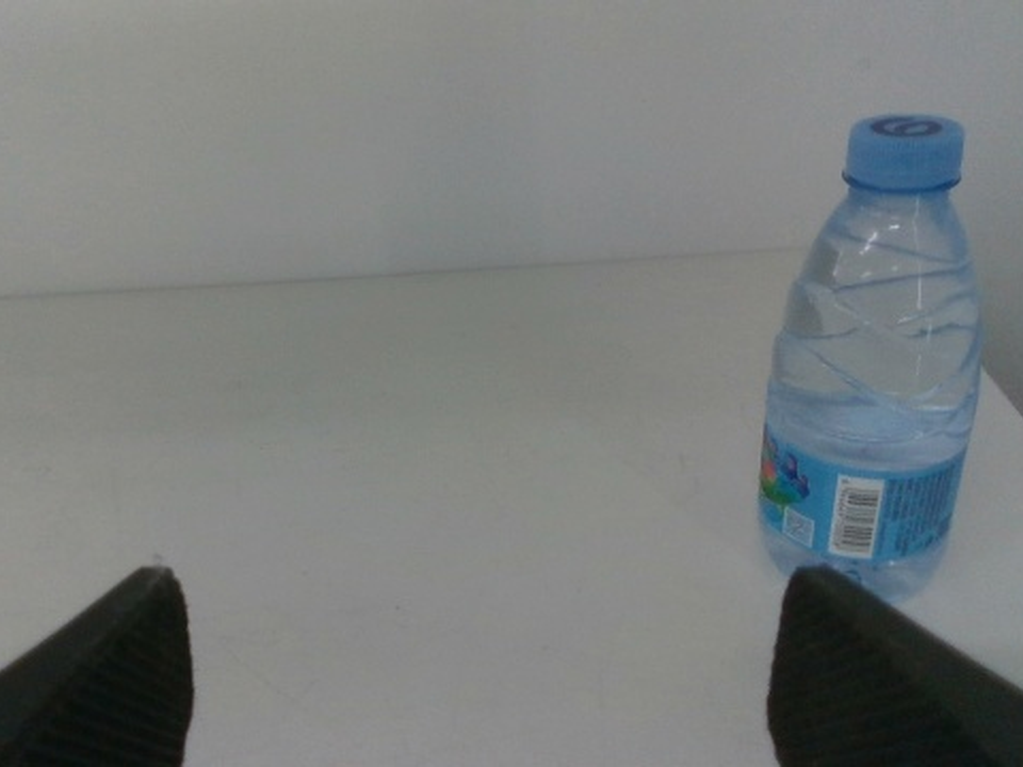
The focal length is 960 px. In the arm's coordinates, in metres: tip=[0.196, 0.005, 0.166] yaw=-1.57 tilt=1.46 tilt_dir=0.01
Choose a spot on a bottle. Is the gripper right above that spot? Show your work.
Bottle: at (872, 382)
Spot straight below the gripper: below the picture
Gap right in the picture ≈ 0.123 m
Gap up in the picture ≈ 0.176 m
Picture right, in the arm's axes = (cos(yaw), sin(yaw)) = (cos(-1.57), sin(-1.57)) = (0.001, -1.000)
Picture up, in the arm's axes = (-sin(yaw), cos(yaw)) = (1.000, 0.001)
Move = gap right * picture right + gap up * picture up = 0.123 * (0.001, -1.000) + 0.176 * (1.000, 0.001) = (0.176, -0.123) m
New position = tip + move = (0.196, 0.005) + (0.176, -0.123) = (0.372, -0.118) m
Distance to move = sqrt(0.176^2 + (-0.123)^2) = 0.215 m
Lined up (within 0.02 m)? 0.215 >= 0.02, so no
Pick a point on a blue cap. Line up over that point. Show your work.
Blue cap: at (902, 145)
Spot straight below the gripper: below the picture
Gap right in the picture ≈ 0.127 m
Gap up in the picture ≈ 0.182 m
Picture right, in the arm's axes = (cos(yaw), sin(yaw)) = (cos(-1.57), sin(-1.57)) = (0.001, -1.000)
Picture up, in the arm's axes = (-sin(yaw), cos(yaw)) = (1.000, 0.001)
Move = gap right * picture right + gap up * picture up = 0.127 * (0.001, -1.000) + 0.182 * (1.000, 0.001) = (0.182, -0.127) m
New position = tip + move = (0.196, 0.005) + (0.182, -0.127) = (0.378, -0.122) m
Distance to move = sqrt(0.182^2 + (-0.127)^2) = 0.222 m
Lined up before moving (within 0.02 m)? 0.222 >= 0.02, so no
